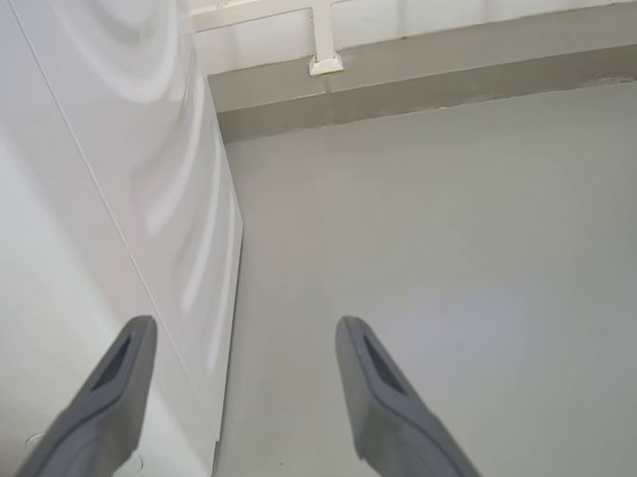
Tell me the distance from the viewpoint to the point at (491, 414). 46.1 cm.
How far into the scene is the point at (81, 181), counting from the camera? 23.4 cm.
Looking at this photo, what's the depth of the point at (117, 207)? 27.5 cm.
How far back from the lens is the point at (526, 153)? 83.7 cm.
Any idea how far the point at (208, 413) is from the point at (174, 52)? 36.1 cm.
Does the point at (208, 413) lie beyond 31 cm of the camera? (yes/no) Yes.
